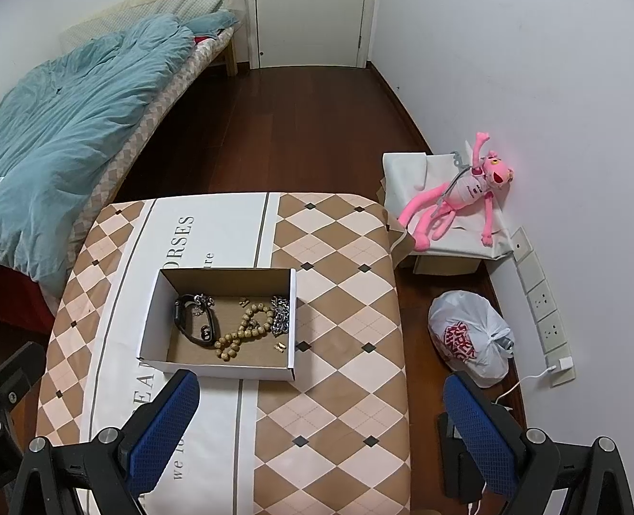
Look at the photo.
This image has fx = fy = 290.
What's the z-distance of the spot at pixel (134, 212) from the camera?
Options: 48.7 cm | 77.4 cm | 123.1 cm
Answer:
48.7 cm
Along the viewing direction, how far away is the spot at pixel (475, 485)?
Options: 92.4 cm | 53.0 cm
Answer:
53.0 cm
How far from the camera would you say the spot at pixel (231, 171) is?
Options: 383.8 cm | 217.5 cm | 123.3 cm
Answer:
123.3 cm
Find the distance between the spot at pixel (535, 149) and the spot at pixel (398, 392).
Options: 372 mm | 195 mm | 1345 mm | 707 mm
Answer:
707 mm
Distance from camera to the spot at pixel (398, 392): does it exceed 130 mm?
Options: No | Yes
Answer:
Yes
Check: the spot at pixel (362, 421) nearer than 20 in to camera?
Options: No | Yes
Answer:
Yes
